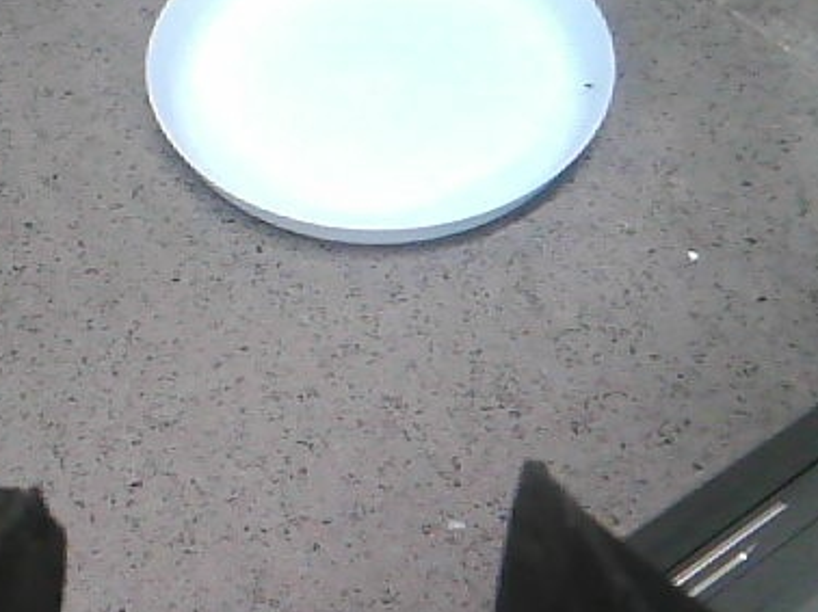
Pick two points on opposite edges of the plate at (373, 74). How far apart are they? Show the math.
Real size ≈ 18.0 cm
Opposite edges: (148, 76), (613, 76)
Size in pixels = 613 - 148 = 465 px
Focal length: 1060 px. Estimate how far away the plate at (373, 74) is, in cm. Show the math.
Distance from the camera = focal length * real size / size in pixels = 1060 * 18.0 / 465 = 41.0 cm
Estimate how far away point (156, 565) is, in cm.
32.2
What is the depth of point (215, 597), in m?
0.32
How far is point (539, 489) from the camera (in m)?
0.11
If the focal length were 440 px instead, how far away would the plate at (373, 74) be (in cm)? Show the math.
Distance from the camera = focal length * real size / size in pixels = 440 * 18.0 / 465 = 17.0 cm
